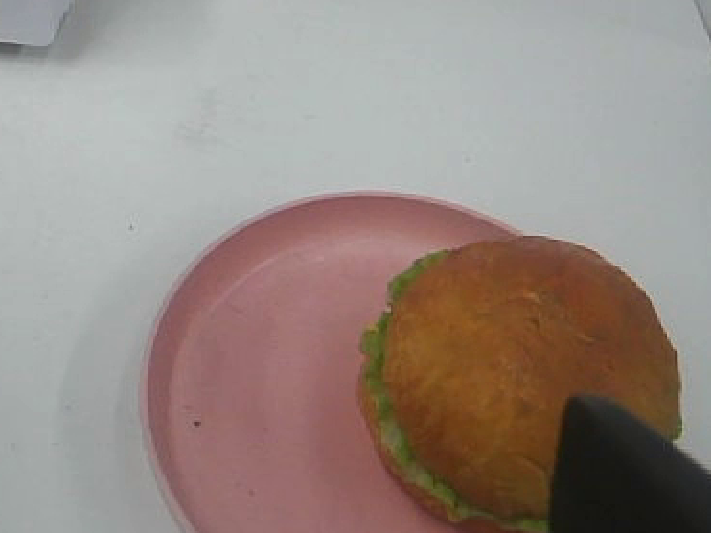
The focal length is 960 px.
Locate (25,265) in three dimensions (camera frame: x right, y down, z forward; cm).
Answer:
(-15.0, 0.0, 42.7)

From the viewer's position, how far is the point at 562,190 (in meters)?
0.50

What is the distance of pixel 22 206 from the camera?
0.45 meters

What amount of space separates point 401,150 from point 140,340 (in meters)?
0.18

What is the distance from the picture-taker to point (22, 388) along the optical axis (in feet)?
1.28

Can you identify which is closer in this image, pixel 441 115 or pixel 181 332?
pixel 181 332

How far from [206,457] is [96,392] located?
0.06 meters

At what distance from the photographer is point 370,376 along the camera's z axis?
1.168 feet

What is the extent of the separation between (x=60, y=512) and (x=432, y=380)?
152 mm

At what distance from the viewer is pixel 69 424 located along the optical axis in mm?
382

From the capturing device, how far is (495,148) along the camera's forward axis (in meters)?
0.52

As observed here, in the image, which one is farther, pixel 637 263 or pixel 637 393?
pixel 637 263

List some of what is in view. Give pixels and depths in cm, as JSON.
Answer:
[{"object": "pink plate", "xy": [242, 438], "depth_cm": 38.5}, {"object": "burger", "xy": [518, 369], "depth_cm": 31.3}]

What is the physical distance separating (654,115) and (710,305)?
13.0cm

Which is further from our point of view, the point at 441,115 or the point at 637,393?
the point at 441,115

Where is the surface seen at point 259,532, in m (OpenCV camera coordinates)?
(-0.036, 0.098, 0.362)

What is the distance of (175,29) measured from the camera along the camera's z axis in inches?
21.39

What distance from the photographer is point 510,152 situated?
0.52m
